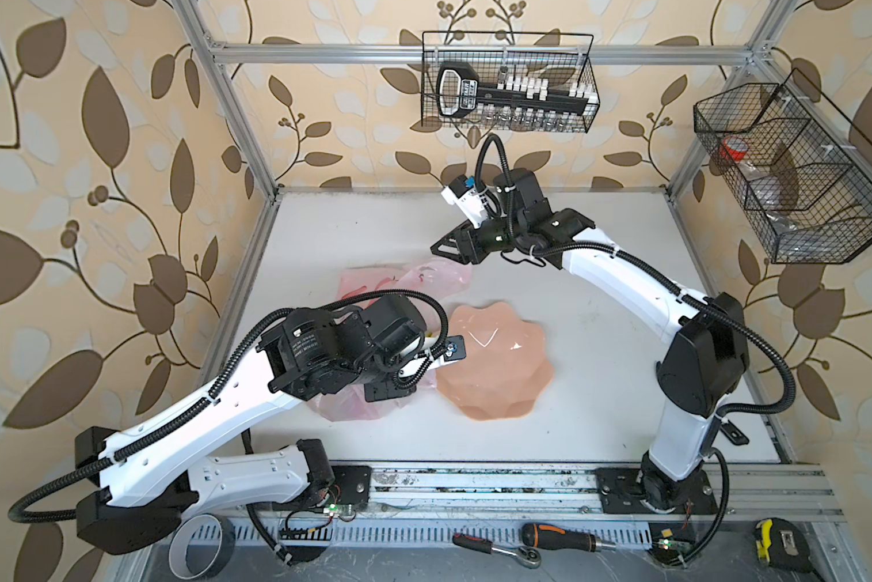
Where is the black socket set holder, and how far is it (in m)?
(460, 93), 0.857 m
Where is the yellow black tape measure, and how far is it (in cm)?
(778, 542), 68.2 cm
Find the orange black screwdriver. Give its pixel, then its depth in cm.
(534, 534), 68.6 cm
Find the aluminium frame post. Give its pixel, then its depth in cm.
(229, 90), 100.6 cm
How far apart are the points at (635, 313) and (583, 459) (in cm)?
40.1
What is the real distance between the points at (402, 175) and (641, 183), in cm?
69.9
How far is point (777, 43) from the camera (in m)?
0.888
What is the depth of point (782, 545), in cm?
67.8
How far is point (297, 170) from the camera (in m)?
1.218
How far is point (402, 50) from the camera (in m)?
0.927
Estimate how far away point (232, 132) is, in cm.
107.7
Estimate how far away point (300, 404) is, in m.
0.430
